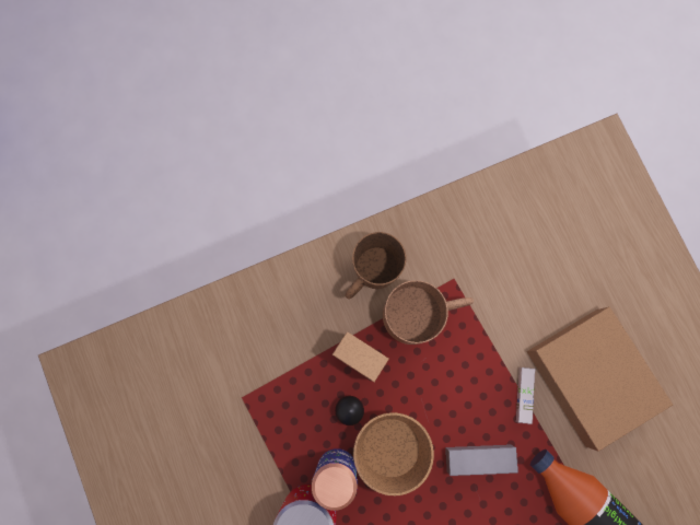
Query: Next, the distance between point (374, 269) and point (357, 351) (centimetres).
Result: 15
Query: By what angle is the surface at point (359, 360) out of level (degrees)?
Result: 0
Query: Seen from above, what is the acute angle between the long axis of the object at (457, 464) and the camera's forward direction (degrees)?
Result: 90
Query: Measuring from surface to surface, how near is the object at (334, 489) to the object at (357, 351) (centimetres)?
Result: 10
